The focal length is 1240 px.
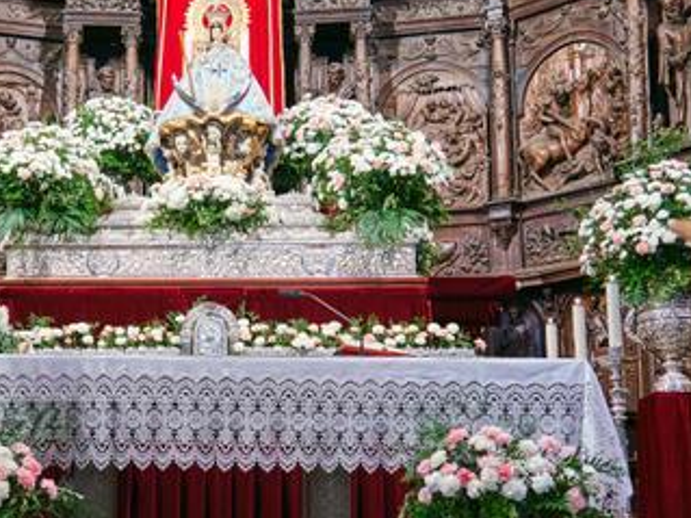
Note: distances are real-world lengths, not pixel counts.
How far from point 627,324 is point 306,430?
91.6 inches

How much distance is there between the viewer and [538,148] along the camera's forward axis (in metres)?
9.99

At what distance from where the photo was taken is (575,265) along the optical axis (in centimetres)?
920

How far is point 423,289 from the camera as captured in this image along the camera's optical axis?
6834mm

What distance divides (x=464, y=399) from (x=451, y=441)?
390mm

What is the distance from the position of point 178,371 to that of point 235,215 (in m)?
2.15

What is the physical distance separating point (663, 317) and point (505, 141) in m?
4.52

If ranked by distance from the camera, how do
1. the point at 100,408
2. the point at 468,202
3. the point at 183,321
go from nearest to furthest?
the point at 100,408 → the point at 183,321 → the point at 468,202

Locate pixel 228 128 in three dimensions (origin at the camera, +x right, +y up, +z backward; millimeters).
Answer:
(-706, 772, -7476)

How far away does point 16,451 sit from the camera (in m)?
4.26

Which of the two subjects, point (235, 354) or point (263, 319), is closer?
point (235, 354)

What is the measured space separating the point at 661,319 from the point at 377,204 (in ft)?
6.18

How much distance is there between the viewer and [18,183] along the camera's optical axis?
22.4 feet

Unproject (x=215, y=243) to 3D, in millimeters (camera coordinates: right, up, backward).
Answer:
(-735, 84, -6981)

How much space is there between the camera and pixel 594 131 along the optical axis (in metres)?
9.71

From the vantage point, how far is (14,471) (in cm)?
415

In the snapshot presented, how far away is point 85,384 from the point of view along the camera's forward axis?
480 centimetres

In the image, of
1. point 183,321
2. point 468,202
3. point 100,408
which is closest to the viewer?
point 100,408

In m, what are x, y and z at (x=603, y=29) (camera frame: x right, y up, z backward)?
(1.92, 1.72, -9.83)

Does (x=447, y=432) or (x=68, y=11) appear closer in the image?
(x=447, y=432)

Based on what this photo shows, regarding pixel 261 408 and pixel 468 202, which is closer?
pixel 261 408

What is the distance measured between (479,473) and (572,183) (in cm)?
546

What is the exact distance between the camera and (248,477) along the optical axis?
5986mm
